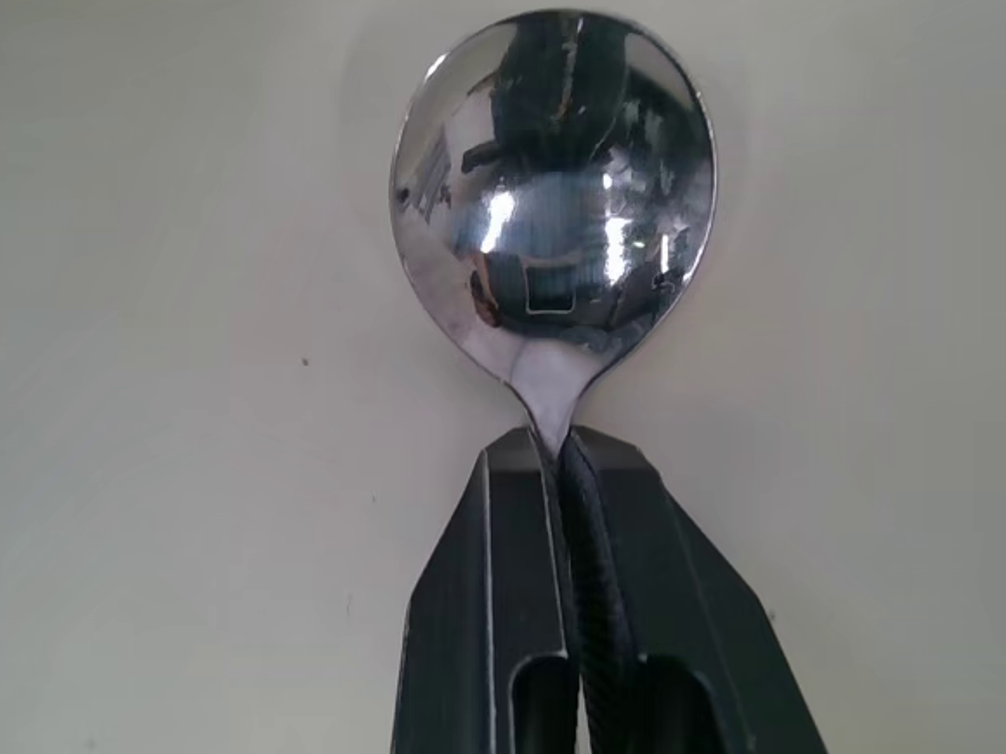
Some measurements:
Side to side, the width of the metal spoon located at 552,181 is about 4.7 centimetres.
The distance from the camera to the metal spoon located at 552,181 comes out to 9.6 centimetres.
